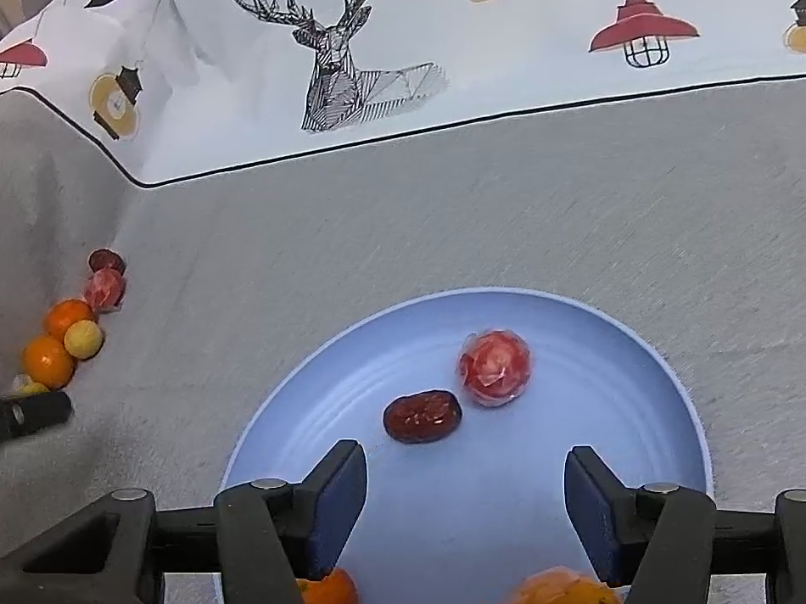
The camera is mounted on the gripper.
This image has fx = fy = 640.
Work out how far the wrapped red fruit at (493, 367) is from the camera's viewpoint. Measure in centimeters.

Looks like 25.6 centimeters.

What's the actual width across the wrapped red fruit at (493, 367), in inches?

Best guess: 1.2 inches.

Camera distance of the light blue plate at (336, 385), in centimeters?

Roughly 29.2 centimeters.

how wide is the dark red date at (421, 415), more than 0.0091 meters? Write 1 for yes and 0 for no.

1

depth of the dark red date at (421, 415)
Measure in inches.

The dark red date at (421, 415) sits about 10.3 inches away.

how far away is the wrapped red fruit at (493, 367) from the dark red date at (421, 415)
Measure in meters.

About 0.037 meters, straight-line.

